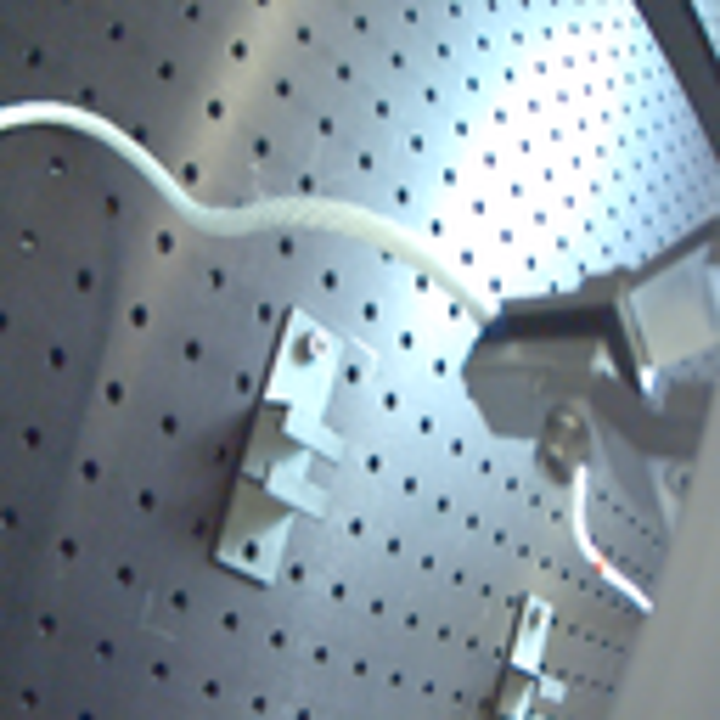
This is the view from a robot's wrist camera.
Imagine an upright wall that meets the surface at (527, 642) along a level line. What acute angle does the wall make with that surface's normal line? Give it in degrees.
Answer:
3
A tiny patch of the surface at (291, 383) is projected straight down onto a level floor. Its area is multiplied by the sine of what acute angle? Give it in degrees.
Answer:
89
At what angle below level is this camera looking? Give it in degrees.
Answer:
56
